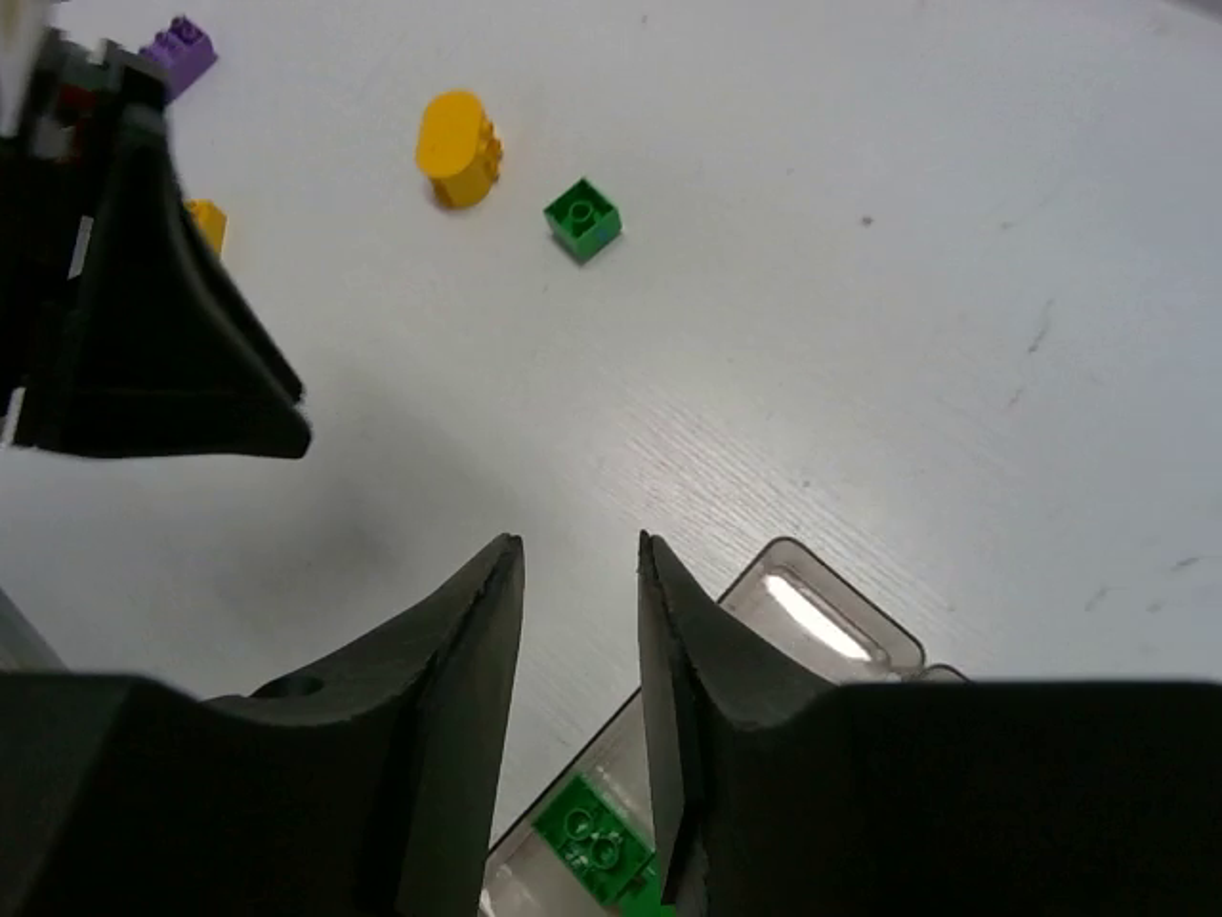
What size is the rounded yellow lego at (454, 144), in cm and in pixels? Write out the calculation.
Real span: about 6.4 cm
Edge pixels: (432, 101), (482, 196)
Span in pixels = sqrt((482 - 432)^2 + (196 - 101)^2) = 107 px
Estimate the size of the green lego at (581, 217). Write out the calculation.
Real span: about 3.7 cm
Edge pixels: (563, 196), (604, 244)
Span in pixels = sqrt((604 - 563)^2 + (244 - 196)^2) = 63 px
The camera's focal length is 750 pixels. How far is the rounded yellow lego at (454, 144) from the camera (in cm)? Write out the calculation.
Distance = focal length * real span / span in pixels = 750 * 6.4 / 107 = 44.9 cm
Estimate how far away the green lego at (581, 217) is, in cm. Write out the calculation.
Distance = focal length * real span / span in pixels = 750 * 3.7 / 63 = 44.0 cm
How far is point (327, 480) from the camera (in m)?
0.43
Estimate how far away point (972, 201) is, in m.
0.41
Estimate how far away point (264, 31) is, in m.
0.54
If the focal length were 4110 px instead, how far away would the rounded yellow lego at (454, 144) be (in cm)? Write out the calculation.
Distance = focal length * real span / span in pixels = 4110 * 6.4 / 107 = 245.8 cm
